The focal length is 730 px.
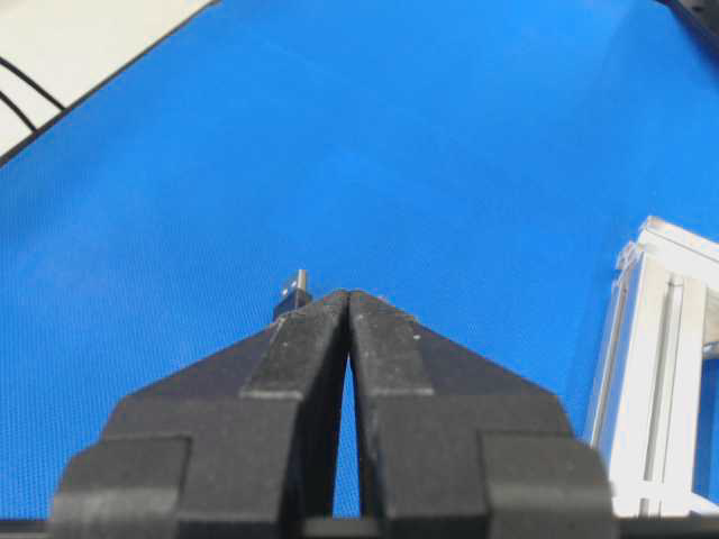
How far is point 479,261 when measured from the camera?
323mm

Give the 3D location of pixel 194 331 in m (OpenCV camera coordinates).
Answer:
(-0.059, 0.019, 0.271)

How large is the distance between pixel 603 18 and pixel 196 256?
0.365 meters

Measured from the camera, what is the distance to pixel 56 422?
0.237 metres

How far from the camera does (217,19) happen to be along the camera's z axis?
1.359 feet

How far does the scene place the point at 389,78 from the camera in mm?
409

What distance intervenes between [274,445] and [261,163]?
0.916ft

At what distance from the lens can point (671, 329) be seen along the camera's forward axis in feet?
0.954

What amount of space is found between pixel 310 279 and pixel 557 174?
0.518 feet

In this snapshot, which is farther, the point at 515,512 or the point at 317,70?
the point at 317,70

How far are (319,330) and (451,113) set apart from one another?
30.2cm

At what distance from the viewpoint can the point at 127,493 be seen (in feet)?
0.215

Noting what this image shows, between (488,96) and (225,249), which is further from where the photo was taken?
(488,96)

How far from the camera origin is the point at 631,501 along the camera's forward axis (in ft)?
0.749

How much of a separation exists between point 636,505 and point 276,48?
0.298m

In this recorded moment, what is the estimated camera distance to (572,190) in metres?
0.373

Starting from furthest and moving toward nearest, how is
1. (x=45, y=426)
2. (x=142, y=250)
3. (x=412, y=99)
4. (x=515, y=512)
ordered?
(x=412, y=99) → (x=142, y=250) → (x=45, y=426) → (x=515, y=512)

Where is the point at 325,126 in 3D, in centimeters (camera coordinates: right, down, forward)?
(-1.5, -7.7, 36.8)

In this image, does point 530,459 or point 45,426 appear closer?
point 530,459

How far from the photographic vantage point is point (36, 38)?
37.7 centimetres

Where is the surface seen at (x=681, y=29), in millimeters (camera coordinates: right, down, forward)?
(234, -180, 523)

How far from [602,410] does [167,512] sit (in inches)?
9.29

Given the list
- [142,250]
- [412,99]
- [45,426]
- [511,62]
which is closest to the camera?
[45,426]
